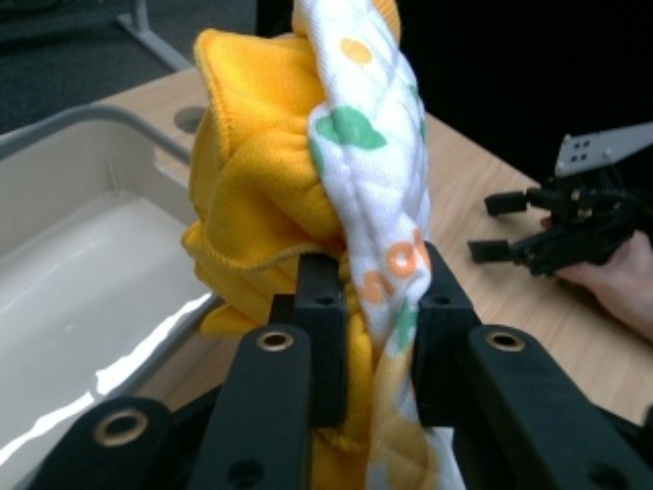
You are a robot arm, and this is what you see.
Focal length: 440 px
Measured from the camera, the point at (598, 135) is 362 millimeters away.
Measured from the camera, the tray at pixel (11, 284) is 326 millimeters away.
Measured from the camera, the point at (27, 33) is 1493 millimeters away.
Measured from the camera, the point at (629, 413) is 372 millimeters away.
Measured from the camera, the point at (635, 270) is 387 millimeters away.
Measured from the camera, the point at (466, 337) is 75 millimeters away.
